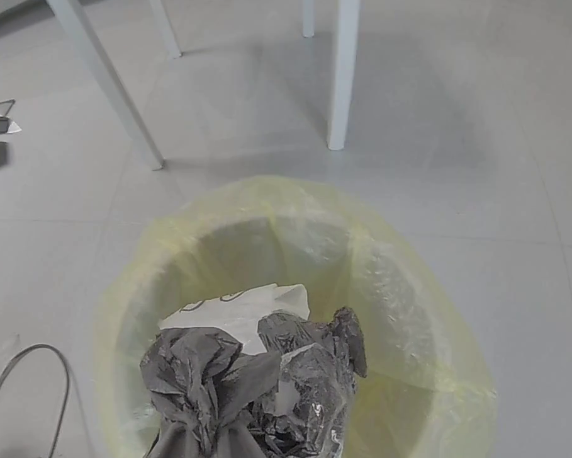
The estimated distance from the surface at (51, 215) to the surface at (91, 303) is 238 mm.
Comparing the surface at (154, 116) with the surface at (346, 31), the nearer to the camera is the surface at (346, 31).
From where the picture was taken, the surface at (499, 173) is about 544 mm away.
The estimated distance from the surface at (154, 116) to the surface at (59, 183) is 258 mm.
The surface at (243, 137) has a depth from the camera of 609 mm.
